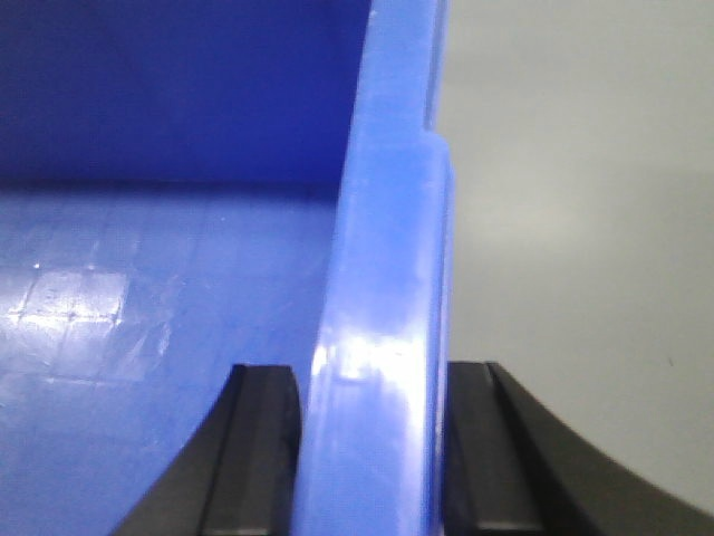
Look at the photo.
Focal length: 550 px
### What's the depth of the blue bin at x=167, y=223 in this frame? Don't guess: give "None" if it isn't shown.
Roughly 321 mm

